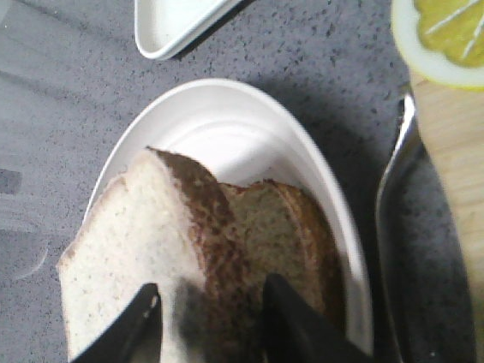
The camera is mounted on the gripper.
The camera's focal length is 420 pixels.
fingertip-to-round white plate at (x=224, y=123) displacement (cm; positive means left and up and forward) = [+0, +3, +10]
